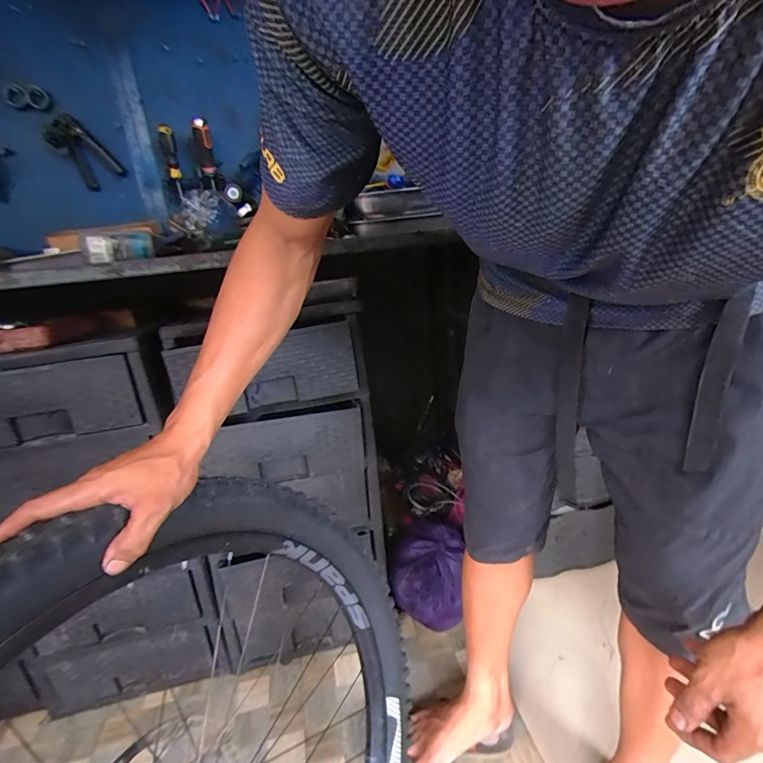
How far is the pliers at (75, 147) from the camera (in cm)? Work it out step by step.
Opposite edges: (62, 112), (120, 177)
Real size across the line of sight ≈ 19.7 cm
Size in the image = sqrt((120 - 62)^2 + (177 - 112)^2) = 87 px
Focal length ≈ 430 px
Distance = focal length * real size / size in the image = 430 * 19.7 / 87 = 97.4 cm
